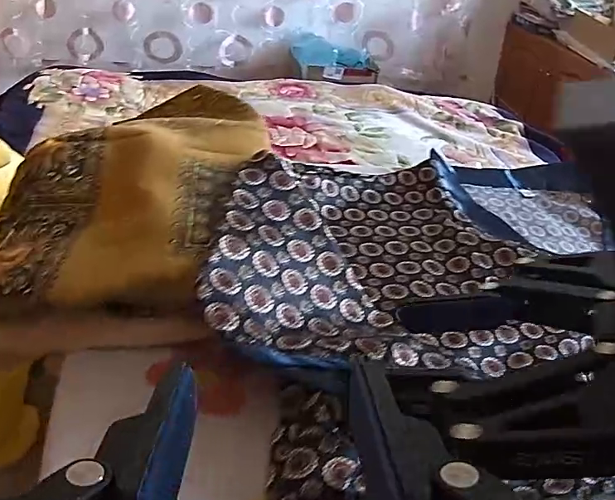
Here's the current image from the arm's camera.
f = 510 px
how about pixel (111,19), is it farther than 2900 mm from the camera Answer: no
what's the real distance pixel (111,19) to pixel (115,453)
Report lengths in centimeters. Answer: 199.6 cm
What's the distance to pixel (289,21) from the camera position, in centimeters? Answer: 186.0 cm
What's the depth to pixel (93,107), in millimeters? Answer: 1044 mm
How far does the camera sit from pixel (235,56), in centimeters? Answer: 189.6 cm
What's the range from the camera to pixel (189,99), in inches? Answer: 17.1 in
